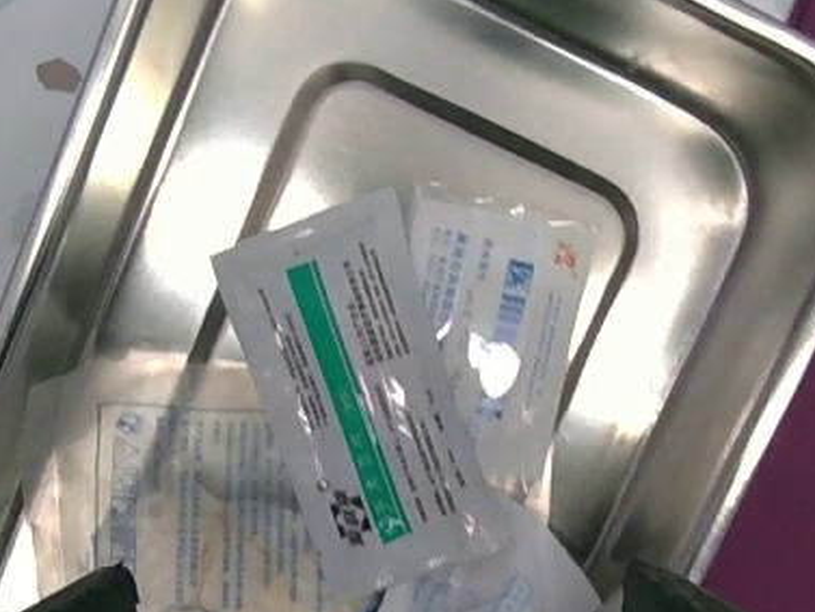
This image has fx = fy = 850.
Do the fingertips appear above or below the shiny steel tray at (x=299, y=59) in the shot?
In the shot, the fingertips are below the shiny steel tray at (x=299, y=59).

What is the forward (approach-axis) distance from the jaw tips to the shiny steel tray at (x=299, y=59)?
Around 0.124 m to go.

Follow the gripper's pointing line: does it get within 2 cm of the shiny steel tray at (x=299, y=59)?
No.

